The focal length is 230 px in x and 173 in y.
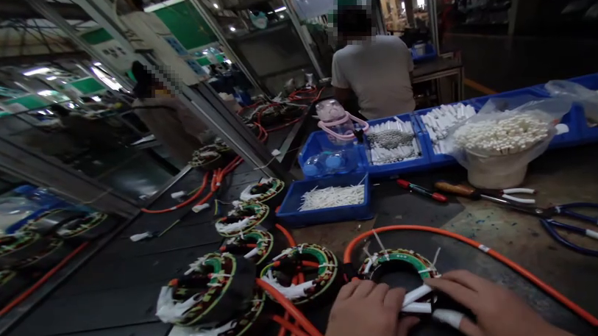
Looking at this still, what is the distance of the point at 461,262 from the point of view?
278 mm

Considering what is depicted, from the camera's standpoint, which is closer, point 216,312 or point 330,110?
point 216,312

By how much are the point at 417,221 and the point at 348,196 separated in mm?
179

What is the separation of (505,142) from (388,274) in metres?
0.335

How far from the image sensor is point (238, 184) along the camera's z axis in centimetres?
92.9

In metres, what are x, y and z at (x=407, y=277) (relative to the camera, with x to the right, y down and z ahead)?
(0.156, 0.220, 0.294)

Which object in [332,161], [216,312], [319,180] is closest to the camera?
[216,312]

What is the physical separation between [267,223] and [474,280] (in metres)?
0.456

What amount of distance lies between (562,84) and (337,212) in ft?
2.256

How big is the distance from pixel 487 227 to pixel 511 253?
0.211ft

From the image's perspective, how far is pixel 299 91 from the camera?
200.2 cm

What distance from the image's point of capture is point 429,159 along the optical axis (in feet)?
1.556

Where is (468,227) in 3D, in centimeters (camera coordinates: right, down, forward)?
(28.3, 13.3, 32.0)

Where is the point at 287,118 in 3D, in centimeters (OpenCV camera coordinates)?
(-4.4, -34.5, 140.7)

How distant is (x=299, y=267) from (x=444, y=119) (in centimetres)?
54.0

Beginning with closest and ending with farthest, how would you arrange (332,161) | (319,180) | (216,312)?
(216,312)
(332,161)
(319,180)

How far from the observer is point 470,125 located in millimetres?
346

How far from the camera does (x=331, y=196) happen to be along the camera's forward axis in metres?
0.549

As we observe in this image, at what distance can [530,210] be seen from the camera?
28.5cm

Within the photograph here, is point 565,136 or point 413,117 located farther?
point 413,117

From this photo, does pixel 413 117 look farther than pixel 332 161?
Yes

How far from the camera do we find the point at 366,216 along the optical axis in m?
0.446

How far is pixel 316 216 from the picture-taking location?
484 millimetres
